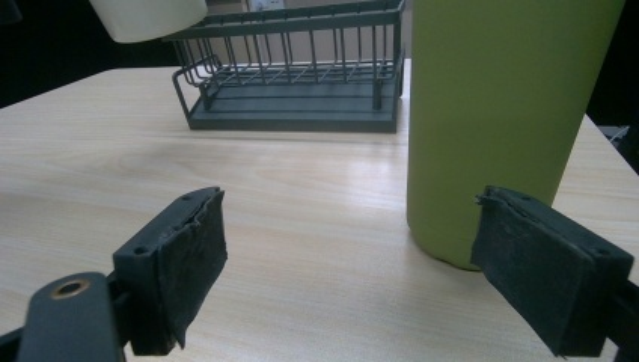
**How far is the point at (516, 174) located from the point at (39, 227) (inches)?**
12in

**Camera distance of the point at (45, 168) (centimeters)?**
33cm

